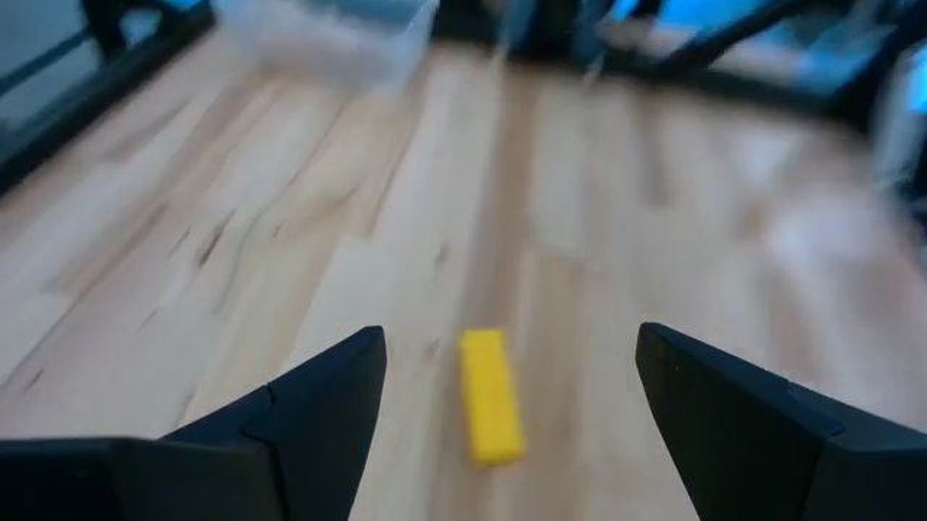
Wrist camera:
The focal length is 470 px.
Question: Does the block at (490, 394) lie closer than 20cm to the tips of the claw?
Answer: Yep

